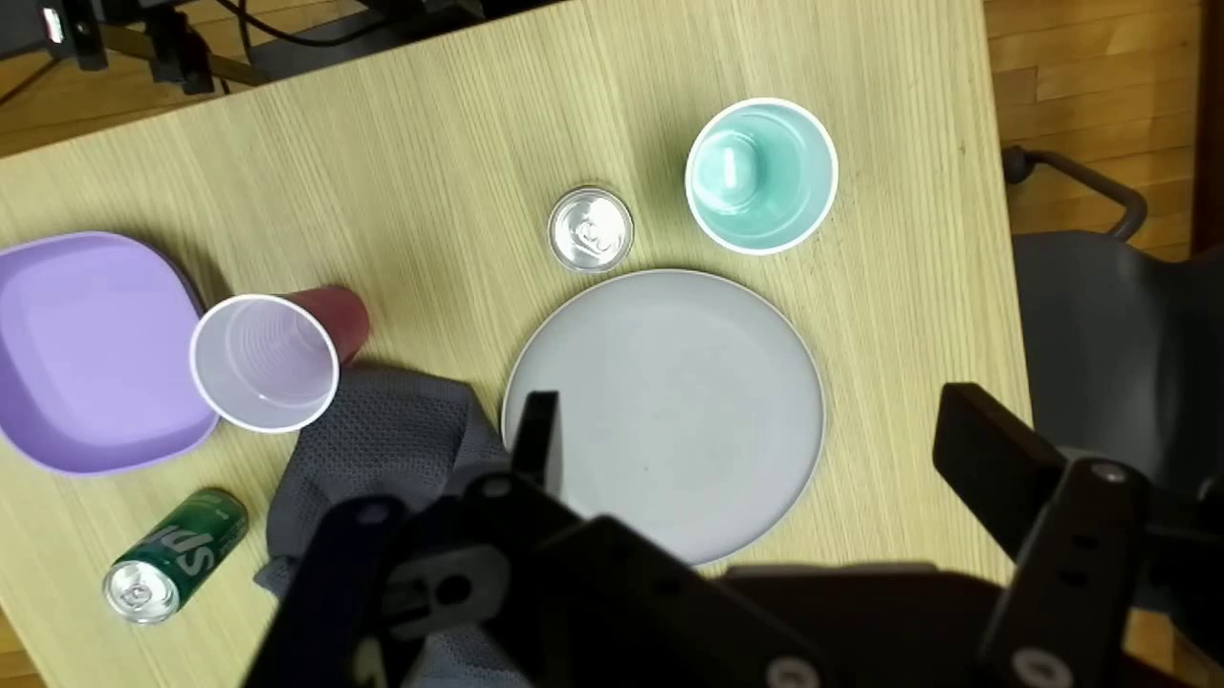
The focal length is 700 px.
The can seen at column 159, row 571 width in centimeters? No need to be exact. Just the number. 5
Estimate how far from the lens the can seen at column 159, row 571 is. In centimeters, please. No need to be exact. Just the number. 49
